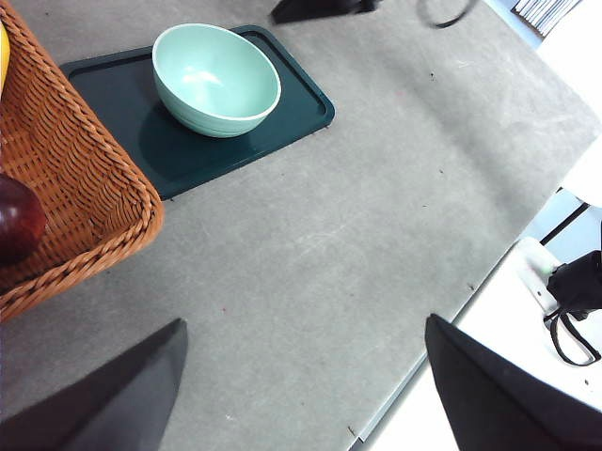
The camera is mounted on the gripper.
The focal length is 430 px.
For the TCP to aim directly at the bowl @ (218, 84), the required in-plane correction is 9.7 cm to the left and 5.3 cm up.
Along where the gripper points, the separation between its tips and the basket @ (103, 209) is 20.3 cm.
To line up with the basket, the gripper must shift left.
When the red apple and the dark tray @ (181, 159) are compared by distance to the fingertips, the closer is the red apple.
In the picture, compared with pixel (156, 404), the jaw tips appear higher.
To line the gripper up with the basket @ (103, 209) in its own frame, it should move 15.5 cm to the left and 3.1 cm down.
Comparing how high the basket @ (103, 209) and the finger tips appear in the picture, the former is higher.
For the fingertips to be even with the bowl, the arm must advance 38.0 cm.
